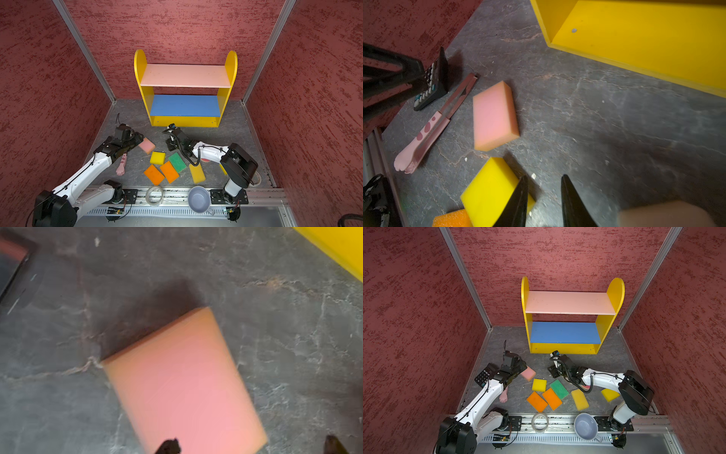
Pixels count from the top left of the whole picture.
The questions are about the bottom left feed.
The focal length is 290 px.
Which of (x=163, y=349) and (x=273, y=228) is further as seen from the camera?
(x=273, y=228)

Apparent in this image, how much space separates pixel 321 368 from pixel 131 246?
19.6 cm

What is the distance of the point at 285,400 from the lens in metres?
0.25

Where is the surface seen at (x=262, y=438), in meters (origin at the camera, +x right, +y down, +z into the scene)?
(0.060, 0.065, 0.213)

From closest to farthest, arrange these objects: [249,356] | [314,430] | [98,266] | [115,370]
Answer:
[115,370], [98,266], [249,356], [314,430]

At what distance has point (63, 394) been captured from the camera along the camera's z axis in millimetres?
203

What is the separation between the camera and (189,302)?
0.22m

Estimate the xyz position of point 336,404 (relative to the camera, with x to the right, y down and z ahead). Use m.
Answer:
(0.151, 0.059, 0.266)

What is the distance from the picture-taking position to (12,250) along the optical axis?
179 mm

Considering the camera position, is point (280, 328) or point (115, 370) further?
point (280, 328)

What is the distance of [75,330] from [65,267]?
37mm

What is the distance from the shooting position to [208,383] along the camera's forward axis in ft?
0.65

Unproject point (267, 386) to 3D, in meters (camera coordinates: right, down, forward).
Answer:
(0.074, 0.037, 0.243)

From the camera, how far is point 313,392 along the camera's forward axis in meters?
0.26

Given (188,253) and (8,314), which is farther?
(188,253)

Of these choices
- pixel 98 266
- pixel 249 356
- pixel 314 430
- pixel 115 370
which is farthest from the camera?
pixel 314 430

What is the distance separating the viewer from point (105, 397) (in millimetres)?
210

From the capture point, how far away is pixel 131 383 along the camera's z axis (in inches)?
7.25

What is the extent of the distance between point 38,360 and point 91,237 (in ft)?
0.25

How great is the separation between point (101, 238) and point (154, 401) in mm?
106

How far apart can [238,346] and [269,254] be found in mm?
82

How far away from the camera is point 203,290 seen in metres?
0.23

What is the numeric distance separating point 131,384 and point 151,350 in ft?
0.07
